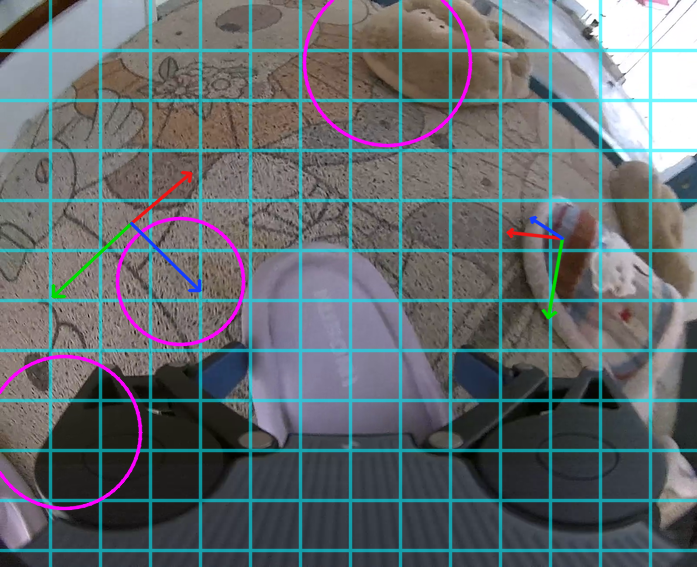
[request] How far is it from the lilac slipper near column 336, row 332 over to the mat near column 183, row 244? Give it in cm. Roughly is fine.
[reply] 11 centimetres
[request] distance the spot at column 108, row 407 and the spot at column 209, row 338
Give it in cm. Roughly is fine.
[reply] 11 centimetres
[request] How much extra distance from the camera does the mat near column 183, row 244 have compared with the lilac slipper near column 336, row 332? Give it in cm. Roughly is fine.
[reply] 4 centimetres
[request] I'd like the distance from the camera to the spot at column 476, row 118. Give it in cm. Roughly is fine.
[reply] 30 centimetres
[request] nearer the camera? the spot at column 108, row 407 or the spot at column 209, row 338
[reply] the spot at column 108, row 407
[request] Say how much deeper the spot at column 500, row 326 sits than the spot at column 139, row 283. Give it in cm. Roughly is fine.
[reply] 6 centimetres
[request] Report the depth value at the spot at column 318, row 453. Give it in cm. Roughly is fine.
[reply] 6 centimetres
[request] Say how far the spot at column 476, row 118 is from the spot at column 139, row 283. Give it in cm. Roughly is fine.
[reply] 34 centimetres
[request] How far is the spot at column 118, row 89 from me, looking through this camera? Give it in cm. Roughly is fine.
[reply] 21 centimetres
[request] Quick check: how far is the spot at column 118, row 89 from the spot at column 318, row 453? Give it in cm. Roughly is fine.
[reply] 32 centimetres
